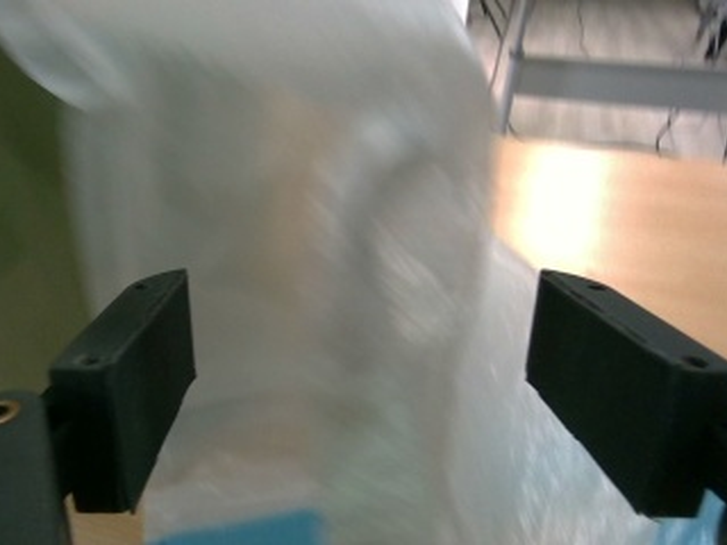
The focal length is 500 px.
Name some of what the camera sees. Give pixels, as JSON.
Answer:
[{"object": "white plastic bag", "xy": [291, 228]}]

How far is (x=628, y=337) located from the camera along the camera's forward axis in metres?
0.08

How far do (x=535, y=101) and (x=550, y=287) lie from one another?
2.65m

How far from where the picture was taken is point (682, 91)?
166.9 centimetres

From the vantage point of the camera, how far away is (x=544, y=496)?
20.6 centimetres

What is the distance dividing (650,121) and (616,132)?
8.34 inches

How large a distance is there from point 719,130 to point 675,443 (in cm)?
252.8

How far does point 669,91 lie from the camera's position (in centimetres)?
167.9

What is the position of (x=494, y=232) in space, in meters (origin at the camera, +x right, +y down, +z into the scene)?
(0.093, -0.028, 0.365)

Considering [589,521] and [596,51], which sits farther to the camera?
[596,51]

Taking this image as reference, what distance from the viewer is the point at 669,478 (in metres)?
0.07

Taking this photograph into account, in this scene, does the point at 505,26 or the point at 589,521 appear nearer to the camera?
the point at 589,521

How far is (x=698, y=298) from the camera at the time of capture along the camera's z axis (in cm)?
30.9

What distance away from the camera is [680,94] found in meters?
1.68

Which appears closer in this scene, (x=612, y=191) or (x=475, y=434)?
(x=475, y=434)

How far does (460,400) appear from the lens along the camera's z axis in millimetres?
240

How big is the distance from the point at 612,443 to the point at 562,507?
14.3 cm

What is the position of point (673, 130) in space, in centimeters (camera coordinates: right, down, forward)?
(125.5, -57.9, 212.7)
